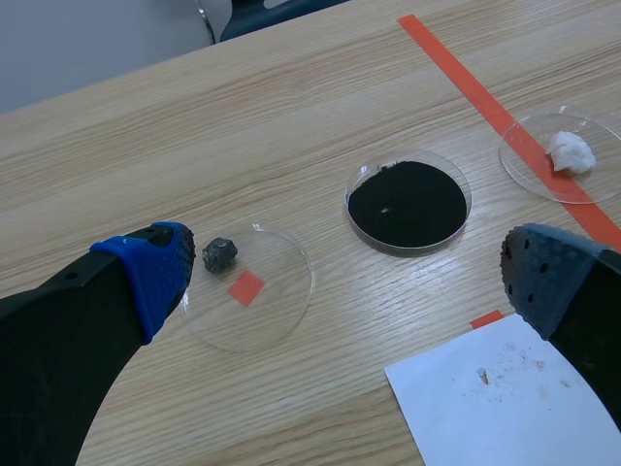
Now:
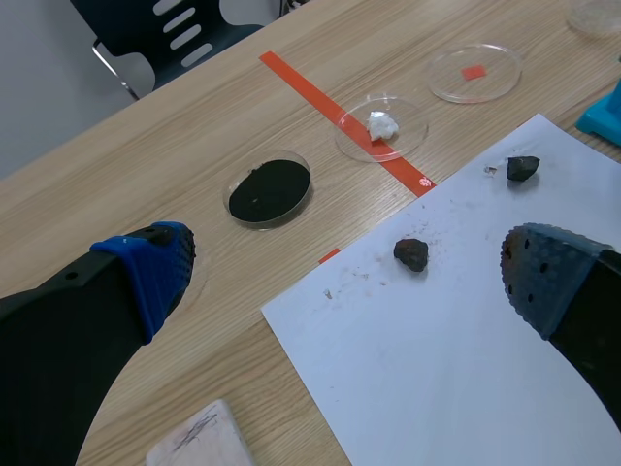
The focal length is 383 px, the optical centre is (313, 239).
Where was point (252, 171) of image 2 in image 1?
[383, 169]
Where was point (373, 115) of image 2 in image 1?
[563, 135]
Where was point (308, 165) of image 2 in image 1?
[460, 181]
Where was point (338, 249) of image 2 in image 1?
[499, 312]
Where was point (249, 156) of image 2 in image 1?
[379, 147]
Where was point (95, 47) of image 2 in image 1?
out of view
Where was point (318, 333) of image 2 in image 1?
[467, 431]
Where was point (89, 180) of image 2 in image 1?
[165, 124]
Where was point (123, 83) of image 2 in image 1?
[201, 9]
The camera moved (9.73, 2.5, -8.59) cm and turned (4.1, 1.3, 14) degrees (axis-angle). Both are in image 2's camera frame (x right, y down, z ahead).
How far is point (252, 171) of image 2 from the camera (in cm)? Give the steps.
Same point in image 1: (383, 169)
Lens distortion: small
With the camera's turn undone = (383, 169) rotated by (-4.1, -1.3, -14) degrees = (358, 183)
Shift in x = 358 - 252 = 106 px
Pixels from centre = 358 - 313 = 45 px
Depth = (focal length * move right - pixels from centre * move ahead) / shift = (383 * 9.73 - 45 * (-8.59)) / 106 = (3726.59 - (-386.55)) / 106 = 4113.14 / 106 = 38.8 cm
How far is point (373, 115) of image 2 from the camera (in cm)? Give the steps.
Same point in image 1: (563, 135)
Lens distortion: small
With the camera's turn undone = (563, 135) rotated by (-4.1, -1.3, -14) degrees = (518, 111)
Shift in x = 518 - 373 = 145 px
Pixels from centre = 518 - 313 = 205 px
Depth = (focal length * move right - pixels from centre * move ahead) / shift = (383 * 9.73 - 205 * (-8.59)) / 145 = (3726.59 - (-1760.95)) / 145 = 5487.54 / 145 = 37.8 cm
